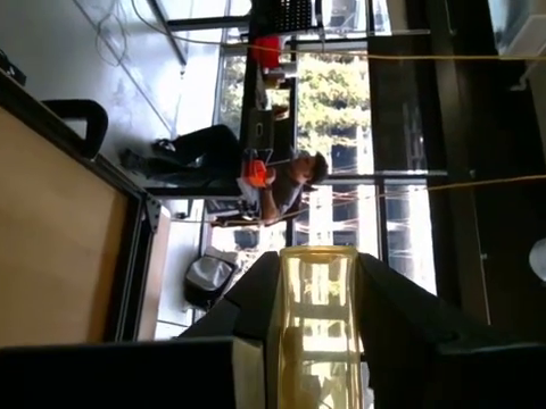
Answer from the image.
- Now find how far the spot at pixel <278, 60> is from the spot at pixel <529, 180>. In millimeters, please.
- My estimate is 1798 millimeters.
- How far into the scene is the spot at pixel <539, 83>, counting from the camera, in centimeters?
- Somewhere near 233 centimeters.
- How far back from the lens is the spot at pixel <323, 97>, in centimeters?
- The camera is 283 centimeters from the spot at pixel <323, 97>.
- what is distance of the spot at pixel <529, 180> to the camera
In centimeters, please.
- The spot at pixel <529, 180> sits about 230 centimeters away.
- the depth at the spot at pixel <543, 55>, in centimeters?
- Maybe 219 centimeters.
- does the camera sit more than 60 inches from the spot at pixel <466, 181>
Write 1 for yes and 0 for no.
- 1
